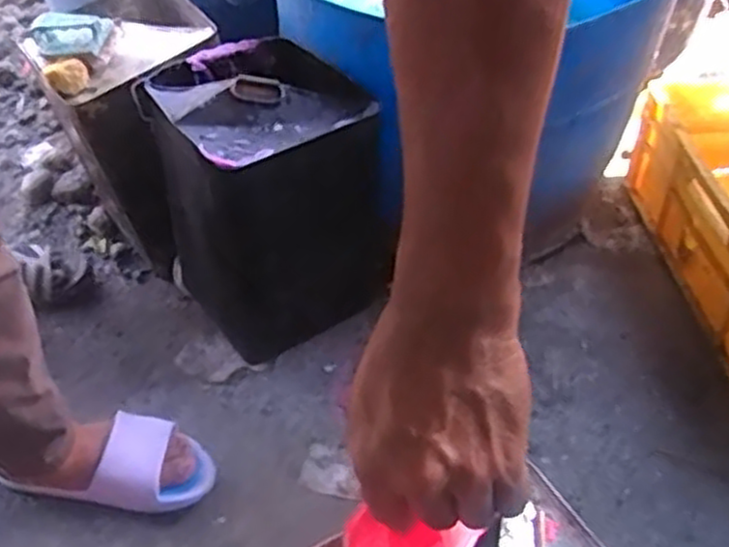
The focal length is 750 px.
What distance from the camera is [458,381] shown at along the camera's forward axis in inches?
13.34

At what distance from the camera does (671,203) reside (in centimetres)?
118.5

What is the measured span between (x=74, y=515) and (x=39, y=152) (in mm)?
781

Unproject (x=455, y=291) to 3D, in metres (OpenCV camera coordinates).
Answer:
(0.042, 0.008, 0.340)

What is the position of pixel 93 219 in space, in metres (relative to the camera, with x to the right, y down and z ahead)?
(-0.485, -0.096, 1.339)

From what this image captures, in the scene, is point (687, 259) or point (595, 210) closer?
point (687, 259)

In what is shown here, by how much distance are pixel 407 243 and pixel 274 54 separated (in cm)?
76.7

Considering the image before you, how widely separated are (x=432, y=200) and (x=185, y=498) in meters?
0.672

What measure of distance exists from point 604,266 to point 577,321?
154 mm

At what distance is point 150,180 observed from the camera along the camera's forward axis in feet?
3.383

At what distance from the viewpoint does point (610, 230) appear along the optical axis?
1.292 m

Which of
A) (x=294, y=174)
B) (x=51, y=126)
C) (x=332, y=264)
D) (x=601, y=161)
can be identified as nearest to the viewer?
(x=294, y=174)

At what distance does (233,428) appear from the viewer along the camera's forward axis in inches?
40.05

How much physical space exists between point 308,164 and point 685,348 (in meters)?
0.608

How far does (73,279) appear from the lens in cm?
120.9

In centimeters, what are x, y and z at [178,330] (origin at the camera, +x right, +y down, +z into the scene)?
(-29.0, 8.8, 116.7)

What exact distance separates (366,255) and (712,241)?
1.589ft

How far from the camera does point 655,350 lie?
3.564 ft

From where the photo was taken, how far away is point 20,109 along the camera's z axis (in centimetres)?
153.2

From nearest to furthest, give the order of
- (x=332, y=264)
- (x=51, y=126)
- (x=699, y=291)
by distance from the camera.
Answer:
(x=332, y=264)
(x=699, y=291)
(x=51, y=126)

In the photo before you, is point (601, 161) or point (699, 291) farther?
point (601, 161)

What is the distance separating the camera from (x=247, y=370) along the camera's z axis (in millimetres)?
1089

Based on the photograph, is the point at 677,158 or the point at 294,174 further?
the point at 677,158
